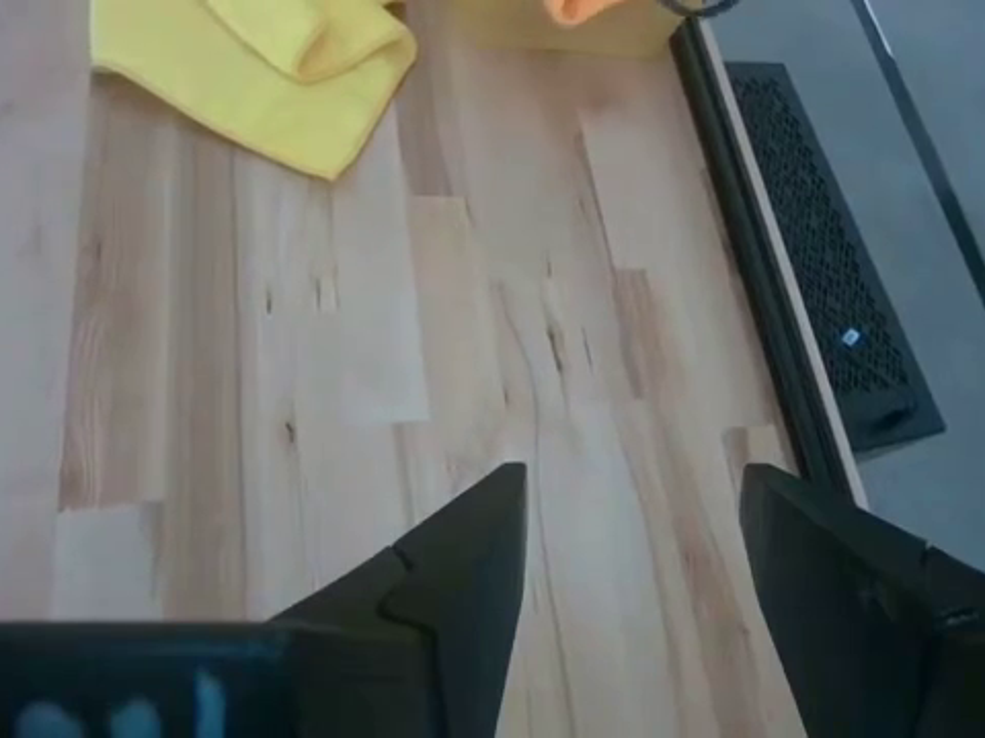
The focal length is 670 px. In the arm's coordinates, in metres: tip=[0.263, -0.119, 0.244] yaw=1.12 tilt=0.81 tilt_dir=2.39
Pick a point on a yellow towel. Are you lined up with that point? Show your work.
Yellow towel: pixel (280, 70)
Where the gripper would land if lowered vertically: (441, 602)
Gap right in the image ≈ -0.131 m
Gap up in the image ≈ 0.318 m
Image right, in the arm's axes = (cos(yaw), sin(yaw)) = (cos(1.12), sin(1.12)) = (0.436, 0.900)
Image up, in the arm's axes = (-sin(yaw), cos(yaw)) = (-0.900, 0.436)
Move = gap right × image right + gap up × image up = -0.131 × (0.436, 0.900) + 0.318 × (-0.900, 0.436) = (-0.343, 0.021) m
New position = tip + move = (0.263, -0.119) + (-0.343, 0.021) = (-0.080, -0.098) m
Distance to move = √((-0.343)² + 0.021²) = 0.344 m
Lined up (within 0.02 m)? 0.344 ≥ 0.02, so no
